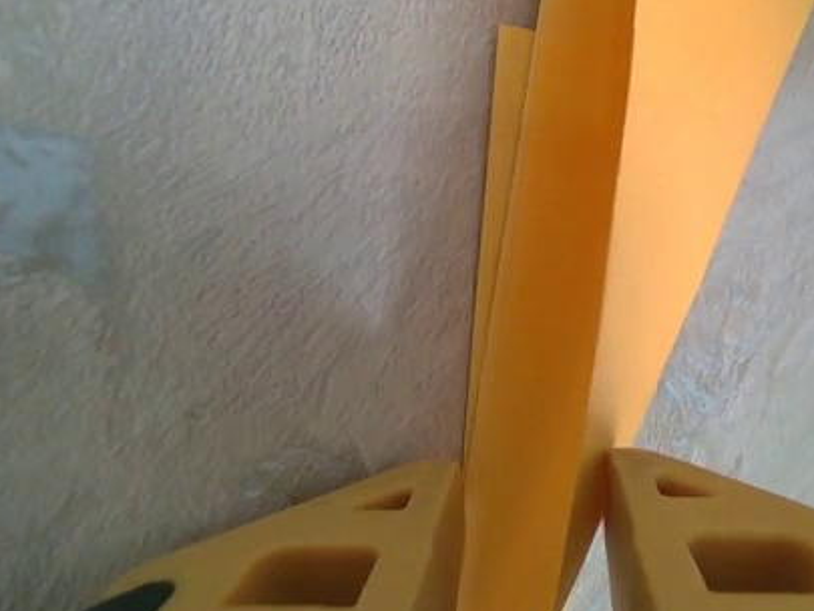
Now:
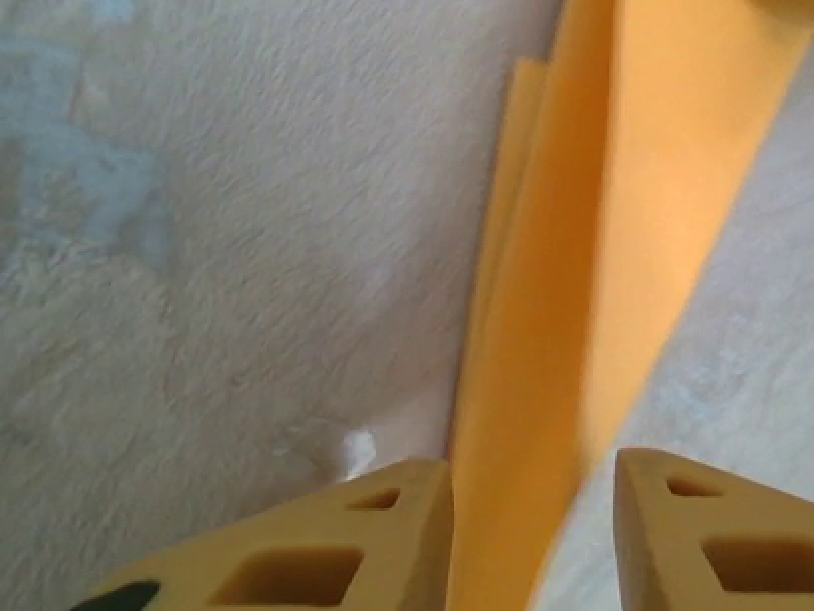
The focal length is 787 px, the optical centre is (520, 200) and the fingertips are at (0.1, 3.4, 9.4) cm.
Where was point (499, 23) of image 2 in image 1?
out of view
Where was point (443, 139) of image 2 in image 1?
[426, 115]
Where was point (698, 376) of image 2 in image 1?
[703, 366]
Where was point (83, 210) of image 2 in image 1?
out of view
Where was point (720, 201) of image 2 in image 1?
[735, 171]
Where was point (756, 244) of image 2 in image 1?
[758, 220]
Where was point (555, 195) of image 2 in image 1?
[555, 175]
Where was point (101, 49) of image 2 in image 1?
[0, 10]
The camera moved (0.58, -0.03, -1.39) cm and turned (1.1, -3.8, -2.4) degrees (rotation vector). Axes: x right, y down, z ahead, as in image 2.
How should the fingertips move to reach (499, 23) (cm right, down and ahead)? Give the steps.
Same point in image 1: out of view, so can't triangulate
Depth by eye ~ 10.7 cm
Right of the camera = (x - centre x) * depth / focal length = (499 - 520) * 10.7 / 787 = -0.3 cm
Down from the camera = (y - centre y) * depth / focal length = (23 - 200) * 10.7 / 787 = -2.4 cm
From the fingertips = (right, down, depth) - fingertips = (-0.3, -2.4, 10.7) - (0.1, 3.4, 9.4) = (-0.4, -5.8, 1.3) cm
Between the fingers? no
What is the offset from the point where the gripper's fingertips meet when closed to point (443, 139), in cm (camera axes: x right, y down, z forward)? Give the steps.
Same point in image 1: (426, 115)
Lens distortion: small
Without the rotation = (426, 115) rotated by (-1.1, 3.8, 2.4) degrees = (482, 128)
Disparity in x = 482 - 443 = 39 px
Pixels from centre = 482 - 520 = -38 px
Depth = (focal length * move right - pixels from centre * move ahead) / disparity = (787 * 0.58 - (-38) * (-1.39)) / 39 = (456.46 - 52.82) / 39 = 403.64 / 39 = 10.3 cm
Right of the camera = (x - centre x) * depth / focal length = (443 - 520) * 10.3 / 787 = -1.0 cm
Down from the camera = (y - centre y) * depth / focal length = (139 - 200) * 10.3 / 787 = -0.8 cm
From the fingertips = (right, down, depth) - fingertips = (-1.0, -0.8, 10.3) - (0.1, 3.4, 9.4) = (-1.1, -4.2, 0.9) cm
Between the fingers? no
